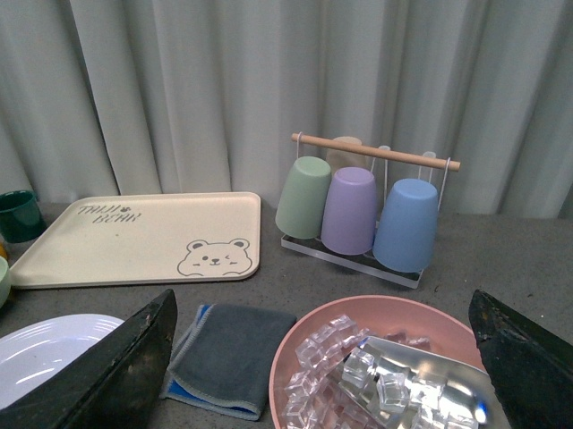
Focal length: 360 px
Getting the TCP in line with the white plate at [38, 350] takes 28.9cm left and 26.0cm down.
The forward distance from the fingertips along the gripper's pointing direction to the white plate at [38, 350] is 19.4cm.
